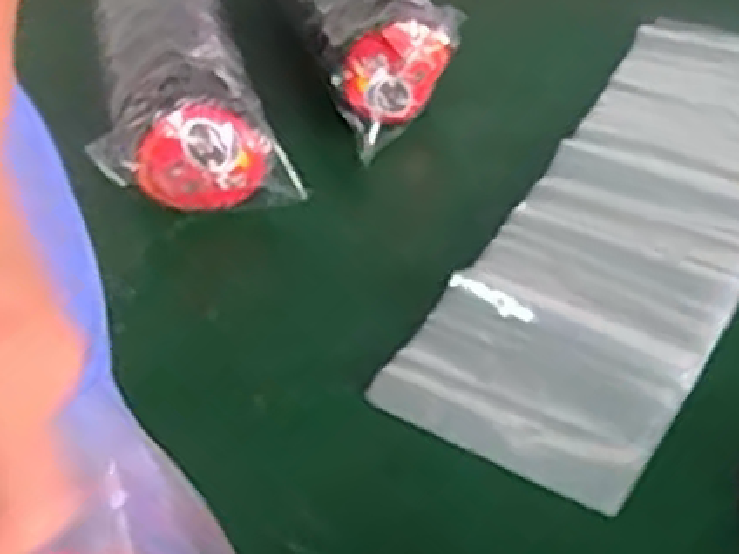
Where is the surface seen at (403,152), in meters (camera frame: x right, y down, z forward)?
(0.056, -0.180, 1.580)

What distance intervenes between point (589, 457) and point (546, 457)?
45 millimetres

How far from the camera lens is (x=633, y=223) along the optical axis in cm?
133.2

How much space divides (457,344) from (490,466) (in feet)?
0.522

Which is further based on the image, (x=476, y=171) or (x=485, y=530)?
(x=476, y=171)

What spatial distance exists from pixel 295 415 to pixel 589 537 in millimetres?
337

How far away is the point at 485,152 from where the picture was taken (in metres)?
1.563

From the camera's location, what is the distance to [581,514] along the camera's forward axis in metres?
1.033

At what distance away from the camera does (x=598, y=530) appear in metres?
1.019

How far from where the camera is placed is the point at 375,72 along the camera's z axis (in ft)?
4.666

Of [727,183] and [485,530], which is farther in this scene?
[727,183]

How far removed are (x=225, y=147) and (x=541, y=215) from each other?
1.299 ft

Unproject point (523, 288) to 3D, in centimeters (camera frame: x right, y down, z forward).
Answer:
(18.4, 1.4, 124.3)

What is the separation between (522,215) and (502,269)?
4.55 inches

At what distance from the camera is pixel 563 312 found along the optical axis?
3.991 ft

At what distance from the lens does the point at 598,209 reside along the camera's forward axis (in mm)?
1355

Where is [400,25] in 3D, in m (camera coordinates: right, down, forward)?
(0.046, -0.323, 1.412)

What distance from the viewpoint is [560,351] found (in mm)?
1167

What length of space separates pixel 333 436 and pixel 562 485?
0.242m

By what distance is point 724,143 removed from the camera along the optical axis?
1455 millimetres
